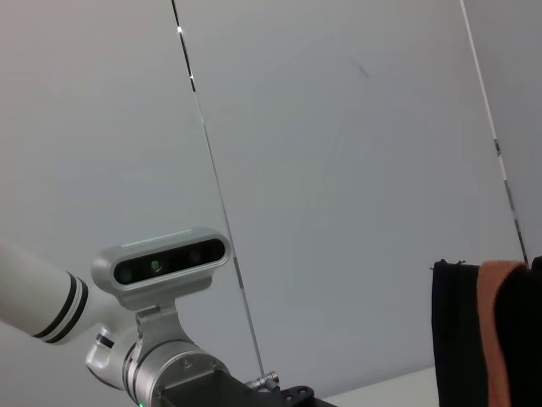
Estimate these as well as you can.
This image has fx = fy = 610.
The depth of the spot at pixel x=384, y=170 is 84 cm.
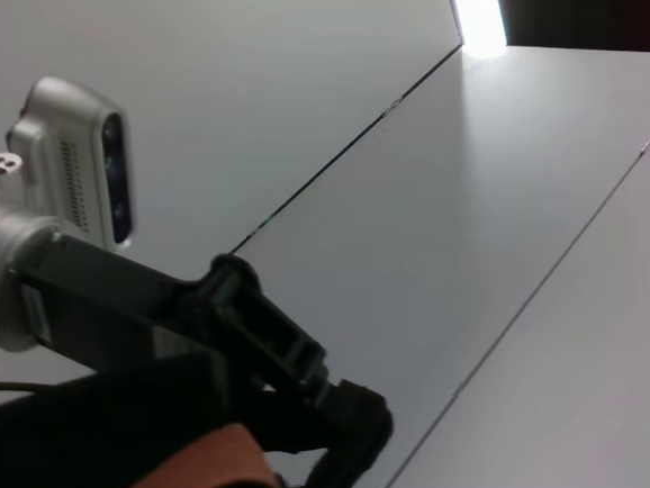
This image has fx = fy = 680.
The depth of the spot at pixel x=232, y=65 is 81 cm.
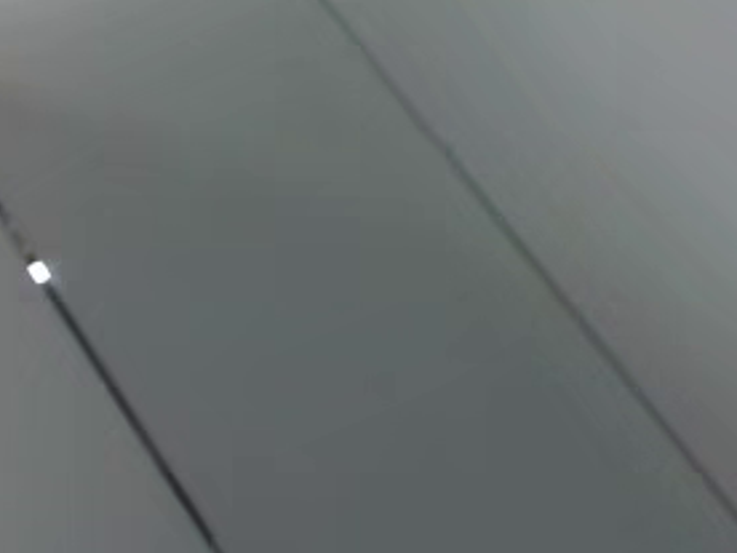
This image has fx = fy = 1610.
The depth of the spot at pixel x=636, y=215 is 63 cm.
